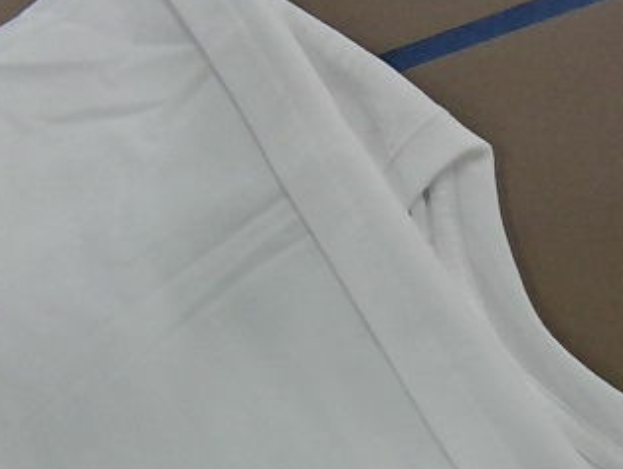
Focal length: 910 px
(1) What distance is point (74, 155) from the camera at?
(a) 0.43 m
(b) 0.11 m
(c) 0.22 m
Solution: a
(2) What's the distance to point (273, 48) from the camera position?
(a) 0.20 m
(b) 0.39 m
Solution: b
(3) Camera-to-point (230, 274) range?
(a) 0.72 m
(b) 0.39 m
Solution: b
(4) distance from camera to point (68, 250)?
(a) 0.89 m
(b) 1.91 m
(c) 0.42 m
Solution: c
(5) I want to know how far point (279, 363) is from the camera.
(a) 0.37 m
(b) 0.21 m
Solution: a
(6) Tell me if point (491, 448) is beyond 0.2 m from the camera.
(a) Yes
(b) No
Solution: a
